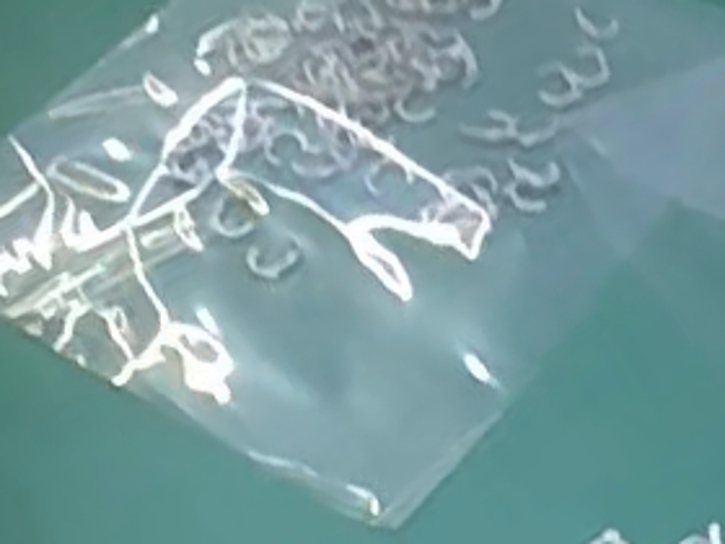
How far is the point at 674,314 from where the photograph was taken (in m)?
0.494

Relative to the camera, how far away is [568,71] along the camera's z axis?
22.91 inches

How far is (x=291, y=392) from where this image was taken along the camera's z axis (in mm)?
477

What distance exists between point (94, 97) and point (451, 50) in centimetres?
14.5

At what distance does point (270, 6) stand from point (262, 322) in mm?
165

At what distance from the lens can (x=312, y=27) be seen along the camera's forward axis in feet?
1.956

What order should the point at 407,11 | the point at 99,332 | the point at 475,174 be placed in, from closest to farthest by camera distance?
1. the point at 99,332
2. the point at 475,174
3. the point at 407,11

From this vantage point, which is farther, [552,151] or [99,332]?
[552,151]

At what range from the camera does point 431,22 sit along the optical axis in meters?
0.608

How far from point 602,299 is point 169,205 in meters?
0.157

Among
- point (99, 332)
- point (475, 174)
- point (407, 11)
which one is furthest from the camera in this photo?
point (407, 11)

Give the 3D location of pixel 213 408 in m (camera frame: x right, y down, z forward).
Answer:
(-0.049, 0.045, 0.478)

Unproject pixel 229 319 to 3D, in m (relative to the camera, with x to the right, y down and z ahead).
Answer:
(-0.046, 0.016, 0.496)

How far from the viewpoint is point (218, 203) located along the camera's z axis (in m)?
0.532

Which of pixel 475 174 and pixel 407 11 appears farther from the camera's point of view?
pixel 407 11

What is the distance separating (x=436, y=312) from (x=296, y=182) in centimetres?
8.2

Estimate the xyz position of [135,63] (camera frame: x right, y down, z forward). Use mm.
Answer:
(-91, -84, 585)

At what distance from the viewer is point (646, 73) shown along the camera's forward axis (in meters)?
0.582

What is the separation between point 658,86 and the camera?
574 millimetres

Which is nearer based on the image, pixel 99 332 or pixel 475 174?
pixel 99 332

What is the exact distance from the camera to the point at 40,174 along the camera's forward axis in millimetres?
532
